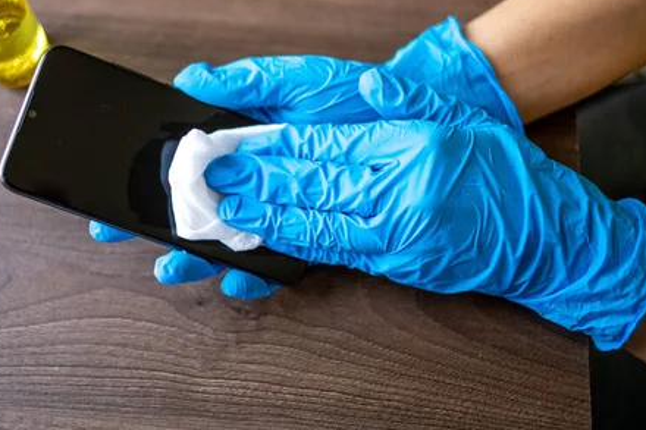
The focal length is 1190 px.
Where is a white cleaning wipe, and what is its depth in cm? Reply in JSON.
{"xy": [200, 194], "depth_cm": 55.7}
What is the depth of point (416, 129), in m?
0.572
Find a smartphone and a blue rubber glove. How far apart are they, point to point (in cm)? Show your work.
Smartphone: at (116, 153), depth ≈ 55.5 cm
Blue rubber glove: at (448, 212), depth ≈ 55.7 cm
Offset across the image ≈ 15.8 cm
Depth offset = 55.7 − 55.5 = 0.2 cm
Straight-line distance = √(offset across the image² + depth offset²) = √(15.8² + 0.2²) = 15.8 cm
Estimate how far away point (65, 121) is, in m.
0.547
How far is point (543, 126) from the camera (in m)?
0.629
